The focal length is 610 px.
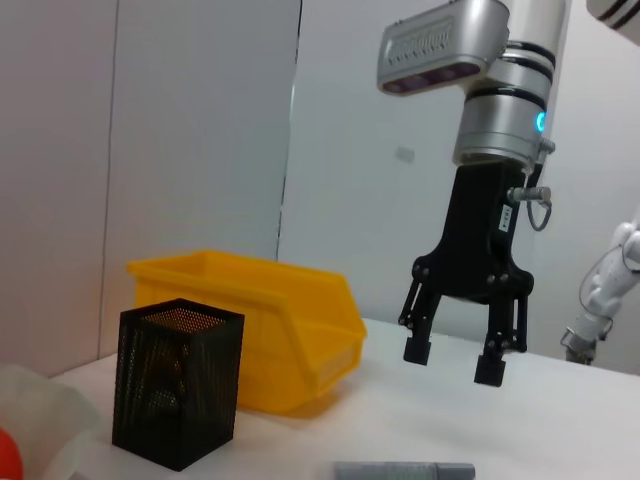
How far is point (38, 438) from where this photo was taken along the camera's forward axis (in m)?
0.444

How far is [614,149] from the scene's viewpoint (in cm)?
238.1

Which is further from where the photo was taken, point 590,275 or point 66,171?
point 590,275

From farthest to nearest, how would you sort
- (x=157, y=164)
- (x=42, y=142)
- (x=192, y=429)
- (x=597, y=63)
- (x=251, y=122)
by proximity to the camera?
(x=597, y=63) → (x=251, y=122) → (x=157, y=164) → (x=42, y=142) → (x=192, y=429)

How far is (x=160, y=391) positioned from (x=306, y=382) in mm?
140

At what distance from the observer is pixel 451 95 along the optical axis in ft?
2.986

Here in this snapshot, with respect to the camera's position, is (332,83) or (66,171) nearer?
(66,171)

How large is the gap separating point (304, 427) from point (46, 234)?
0.993 ft

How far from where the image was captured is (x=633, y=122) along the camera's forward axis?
234.8 centimetres

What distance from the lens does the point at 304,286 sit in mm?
675

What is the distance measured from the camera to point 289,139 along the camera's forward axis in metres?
1.011

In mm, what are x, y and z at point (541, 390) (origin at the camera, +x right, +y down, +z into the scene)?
(267, 174, 721)

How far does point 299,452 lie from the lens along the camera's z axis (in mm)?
514

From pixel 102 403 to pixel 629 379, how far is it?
642 millimetres

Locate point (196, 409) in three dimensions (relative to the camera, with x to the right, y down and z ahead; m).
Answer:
(-0.090, 0.128, 0.471)

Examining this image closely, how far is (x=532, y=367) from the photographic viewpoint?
801mm

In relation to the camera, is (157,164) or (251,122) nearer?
(157,164)

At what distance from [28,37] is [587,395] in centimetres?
69.5

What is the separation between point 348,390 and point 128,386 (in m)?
0.261

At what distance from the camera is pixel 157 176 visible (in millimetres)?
717

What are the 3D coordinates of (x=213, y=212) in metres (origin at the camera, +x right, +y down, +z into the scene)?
(-0.137, -0.042, 0.838)

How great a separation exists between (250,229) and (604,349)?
2.161 metres

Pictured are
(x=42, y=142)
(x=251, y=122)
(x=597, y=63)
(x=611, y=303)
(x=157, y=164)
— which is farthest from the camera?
(x=597, y=63)
